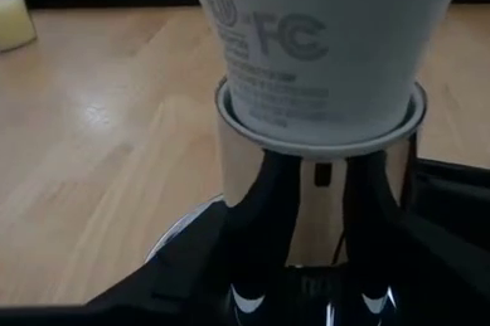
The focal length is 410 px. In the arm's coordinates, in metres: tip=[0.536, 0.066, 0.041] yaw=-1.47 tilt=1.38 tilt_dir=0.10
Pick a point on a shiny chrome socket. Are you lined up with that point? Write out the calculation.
Shiny chrome socket: pixel (318, 223)
Spot straight below the gripper: (307, 315)
Error right in the image: about -0.001 m
Error up in the image: about -0.025 m (measured parallel to the ground, though from here the point appears above the landing spot)
Image right, in the arm's axes = (cos(yaw), sin(yaw)) = (cos(-1.47), sin(-1.47)) = (0.101, -0.995)
Image up, in the arm's axes = (-sin(yaw), cos(yaw)) = (0.995, 0.101)
Move = error right * image right + error up * image up = -0.001 * (0.101, -0.995) + (-0.025) * (0.995, 0.101) = (-0.025, -0.002) m
Target = tip + move = (0.536, 0.066) + (-0.025, -0.002) = (0.511, 0.064) m
Distance to move = sqrt((-0.025)^2 + (-0.002)^2) = 0.025 m
Lined up (within 0.02 m)? 0.025 >= 0.02, so no
